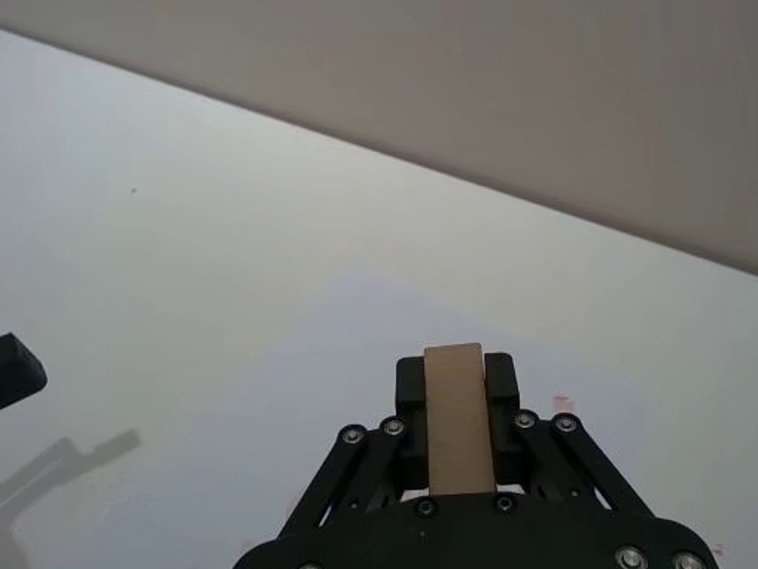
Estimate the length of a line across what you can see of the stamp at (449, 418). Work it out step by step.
Physical span ≈ 1.5 cm
Opposite edges: (427, 420), (487, 417)
Apparent span = sqrt((487 - 427)^2 + (420 - 417)^2) = 60 px
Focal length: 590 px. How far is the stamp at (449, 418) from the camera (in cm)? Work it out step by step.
Depth = focal length * physical span / apparent span = 590 * 1.5 / 60 = 14.8 cm
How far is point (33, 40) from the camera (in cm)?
59.0
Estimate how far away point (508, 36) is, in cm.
39.1
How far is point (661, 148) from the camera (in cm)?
38.7
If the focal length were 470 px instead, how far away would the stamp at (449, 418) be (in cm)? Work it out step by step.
Depth = focal length * physical span / apparent span = 470 * 1.5 / 60 = 11.8 cm
